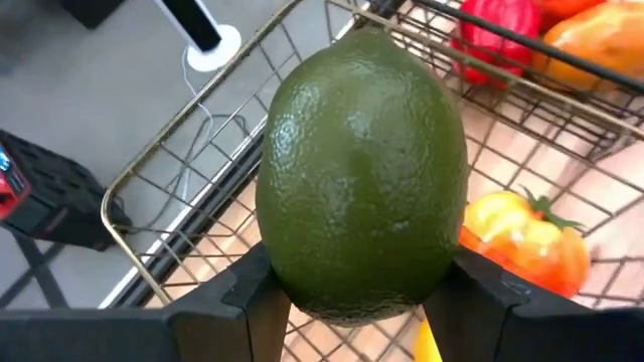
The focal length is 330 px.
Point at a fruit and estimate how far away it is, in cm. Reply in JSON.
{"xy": [363, 180], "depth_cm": 6.7}
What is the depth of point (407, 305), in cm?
7.8
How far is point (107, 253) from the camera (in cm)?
134.5
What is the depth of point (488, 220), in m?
0.20
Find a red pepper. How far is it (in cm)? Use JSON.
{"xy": [513, 14], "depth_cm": 25.6}
